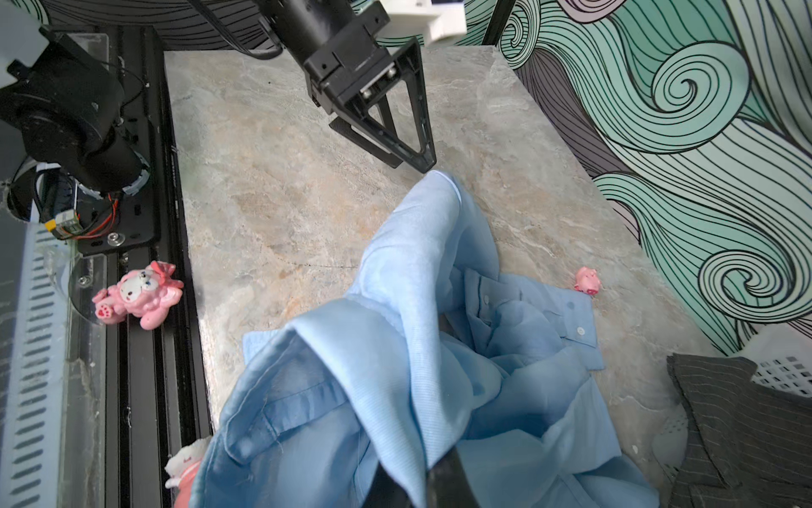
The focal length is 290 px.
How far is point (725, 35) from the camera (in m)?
0.41
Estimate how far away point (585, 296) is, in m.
0.46
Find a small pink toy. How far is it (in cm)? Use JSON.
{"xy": [145, 293], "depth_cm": 28.8}
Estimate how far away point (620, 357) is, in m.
0.43
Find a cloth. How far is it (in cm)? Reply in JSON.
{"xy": [748, 452], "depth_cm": 28.9}
